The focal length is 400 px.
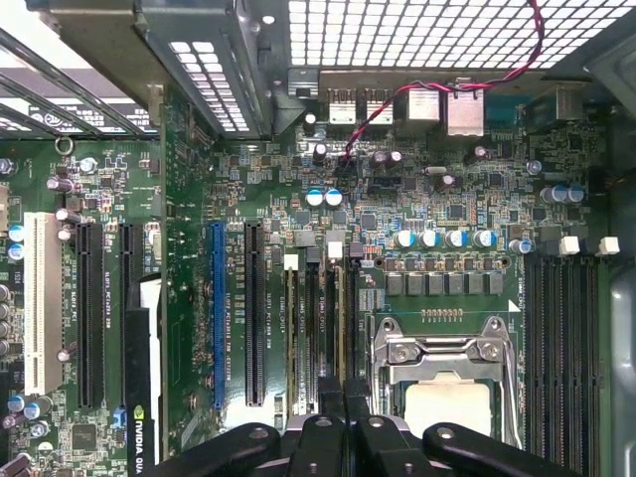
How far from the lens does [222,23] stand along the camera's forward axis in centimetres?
9.7

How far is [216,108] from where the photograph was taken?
6.11 inches

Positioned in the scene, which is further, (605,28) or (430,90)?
(430,90)

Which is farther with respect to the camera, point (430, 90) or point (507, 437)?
point (507, 437)

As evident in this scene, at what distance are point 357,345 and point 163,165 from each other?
126 millimetres

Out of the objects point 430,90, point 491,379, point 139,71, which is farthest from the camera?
point 491,379

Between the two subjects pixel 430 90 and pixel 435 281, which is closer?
pixel 430 90

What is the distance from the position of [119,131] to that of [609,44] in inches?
8.33

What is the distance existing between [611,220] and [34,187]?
29.9 centimetres

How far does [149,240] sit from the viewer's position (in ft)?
0.650

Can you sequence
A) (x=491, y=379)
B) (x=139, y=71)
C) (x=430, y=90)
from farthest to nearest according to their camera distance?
(x=491, y=379)
(x=430, y=90)
(x=139, y=71)

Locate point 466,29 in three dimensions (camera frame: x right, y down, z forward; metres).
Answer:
(0.053, -0.075, 0.137)

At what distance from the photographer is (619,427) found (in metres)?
0.202

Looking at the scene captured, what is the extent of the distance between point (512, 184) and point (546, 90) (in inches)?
1.83

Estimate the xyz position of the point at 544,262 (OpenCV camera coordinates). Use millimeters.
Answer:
(118, 10, 202)

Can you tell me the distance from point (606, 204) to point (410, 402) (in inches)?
5.81

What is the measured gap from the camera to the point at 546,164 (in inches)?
8.12

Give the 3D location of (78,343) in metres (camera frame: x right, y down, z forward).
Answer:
(-0.115, 0.048, 0.189)

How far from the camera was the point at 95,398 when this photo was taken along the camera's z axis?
192 mm

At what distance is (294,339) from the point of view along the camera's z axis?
197 mm

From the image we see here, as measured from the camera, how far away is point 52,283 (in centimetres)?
18.8

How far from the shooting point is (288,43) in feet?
0.474
